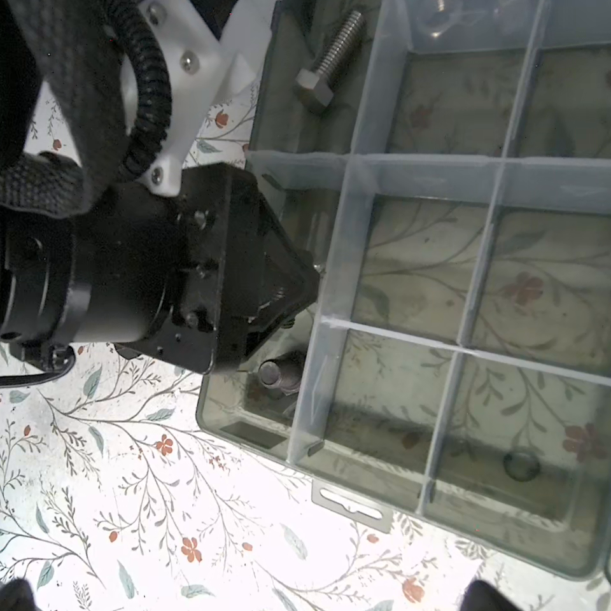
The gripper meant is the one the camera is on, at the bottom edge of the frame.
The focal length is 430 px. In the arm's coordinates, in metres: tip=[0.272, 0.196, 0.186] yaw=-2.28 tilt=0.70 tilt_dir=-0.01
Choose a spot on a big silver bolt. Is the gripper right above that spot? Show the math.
Big silver bolt: at (315, 80)
Spot straight below the gripper: (387, 468)
Gap right in the picture ≈ -0.030 m
Gap up in the picture ≈ 0.207 m
Picture right, in the arm's axes = (cos(yaw), sin(yaw)) = (cos(-2.28), sin(-2.28)) = (-0.651, -0.759)
Picture up, in the arm's axes = (-sin(yaw), cos(yaw)) = (0.759, -0.651)
Move = gap right * picture right + gap up * picture up = -0.030 * (-0.651, -0.759) + 0.207 * (0.759, -0.651) = (0.177, -0.112) m
Target = tip + move = (0.272, 0.196) + (0.177, -0.112) = (0.449, 0.084) m
Length of the move = sqrt(0.177^2 + (-0.112)^2) = 0.209 m
Lined up (within 0.02 m)? 0.209 >= 0.02, so no
